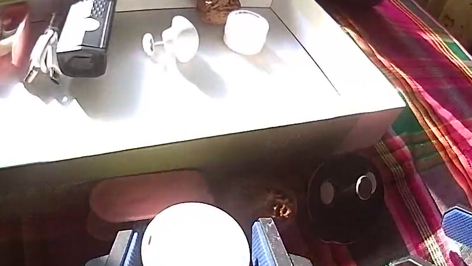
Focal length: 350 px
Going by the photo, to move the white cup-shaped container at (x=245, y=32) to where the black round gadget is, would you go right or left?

right

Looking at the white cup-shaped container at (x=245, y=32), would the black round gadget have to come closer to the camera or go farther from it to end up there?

farther

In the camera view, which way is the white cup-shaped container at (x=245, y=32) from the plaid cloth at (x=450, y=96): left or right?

left

